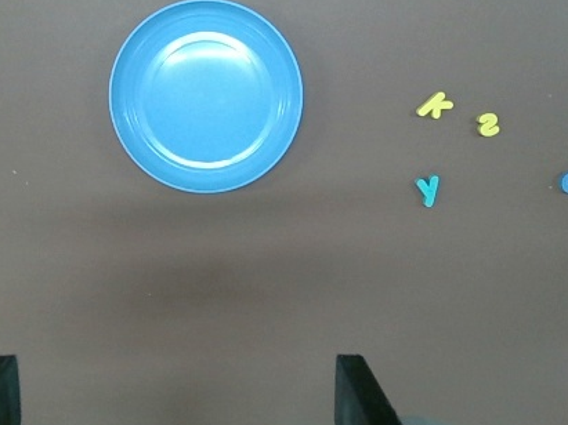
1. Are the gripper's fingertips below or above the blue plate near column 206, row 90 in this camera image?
below
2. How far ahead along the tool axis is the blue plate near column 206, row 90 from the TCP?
roughly 409 mm
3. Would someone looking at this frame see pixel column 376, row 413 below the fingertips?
yes
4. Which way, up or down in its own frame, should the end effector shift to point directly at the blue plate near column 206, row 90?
up
